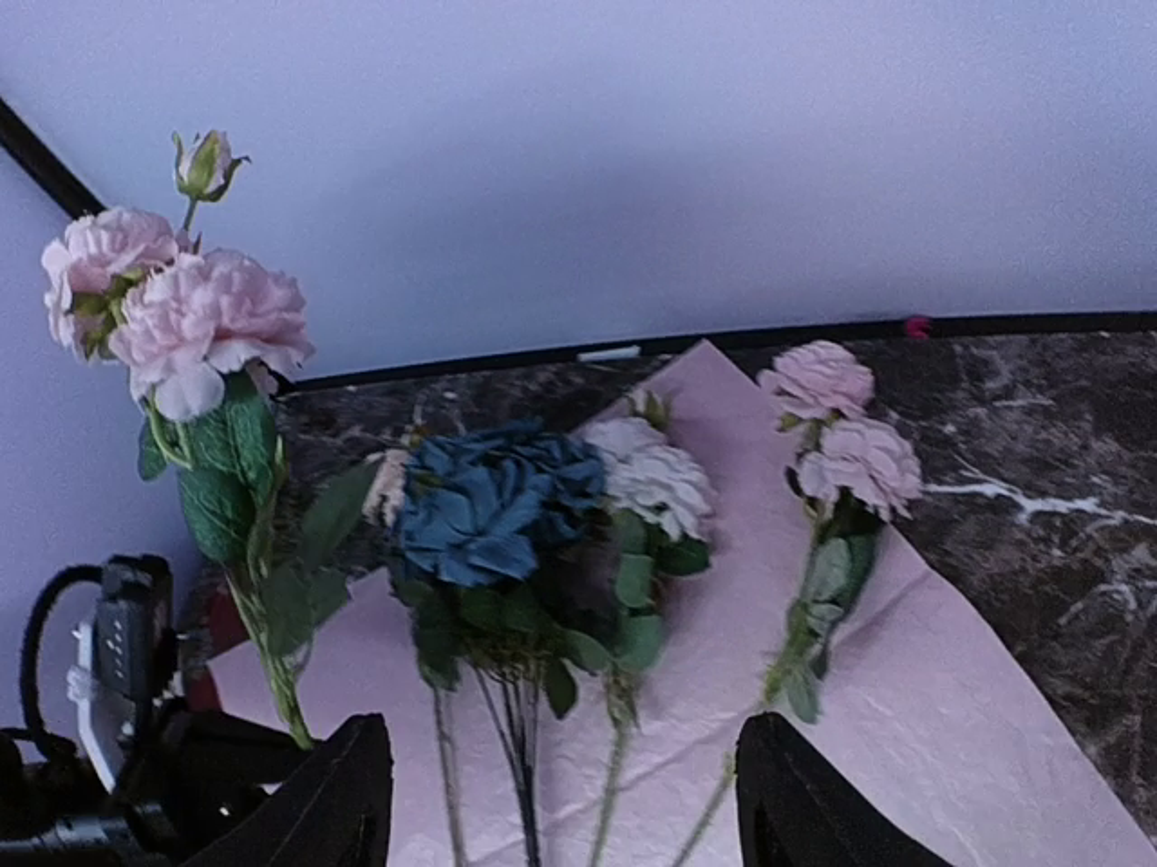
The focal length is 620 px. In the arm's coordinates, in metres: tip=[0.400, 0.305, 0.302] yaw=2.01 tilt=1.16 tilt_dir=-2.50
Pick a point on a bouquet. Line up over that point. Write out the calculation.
Bouquet: pixel (203, 326)
Where the gripper would land: (776, 807)
Error right in the picture ≈ -0.114 m
Error up in the picture ≈ 0.122 m
Picture right, in the arm's axes = (cos(yaw), sin(yaw)) = (cos(2.01), sin(2.01)) = (-0.425, 0.905)
Picture up, in the arm's axes = (-sin(yaw), cos(yaw)) = (-0.905, -0.425)
Move = error right × picture right + error up × picture up = -0.114 × (-0.425, 0.905) + 0.122 × (-0.905, -0.425) = (-0.062, -0.155) m
Goal = tip + move = (0.400, 0.305) + (-0.062, -0.155) = (0.338, 0.150) m
Distance to move = √((-0.062)² + (-0.155)²) = 0.167 m
Lined up before the move (within 0.02 m)? 0.167 ≥ 0.02, so no
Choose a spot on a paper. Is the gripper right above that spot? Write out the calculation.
Paper: pixel (937, 727)
Where the gripper would land: (776, 807)
Error right in the picture ≈ 0.098 m
Error up in the picture ≈ 0.027 m
Picture right, in the arm's axes = (cos(yaw), sin(yaw)) = (cos(2.01), sin(2.01)) = (-0.425, 0.905)
Picture up, in the arm's axes = (-sin(yaw), cos(yaw)) = (-0.905, -0.425)
Move = error right × picture right + error up × picture up = 0.098 × (-0.425, 0.905) + 0.027 × (-0.905, -0.425) = (-0.066, 0.077) m
Goal = tip + move = (0.400, 0.305) + (-0.066, 0.077) = (0.334, 0.382) m
Distance to move = √((-0.066)² + 0.077²) = 0.101 m
Lined up (within 0.02 m)? 0.101 ≥ 0.02, so no
